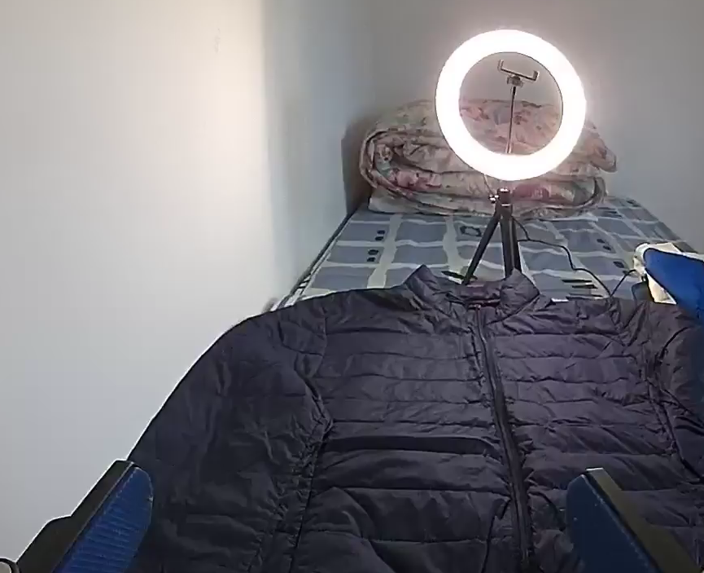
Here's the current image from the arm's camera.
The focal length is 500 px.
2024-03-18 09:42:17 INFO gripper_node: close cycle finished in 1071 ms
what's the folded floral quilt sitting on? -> The folded floral quilt is on the bed.
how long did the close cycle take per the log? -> The close cycle took 1071 ms.
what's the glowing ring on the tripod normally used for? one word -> Lighting
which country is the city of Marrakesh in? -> Marrakesh is in Morocco.
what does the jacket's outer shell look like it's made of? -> It looks like a thin synthetic fabric such as nylon or polyester.
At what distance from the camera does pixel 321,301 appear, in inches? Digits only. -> 32.3
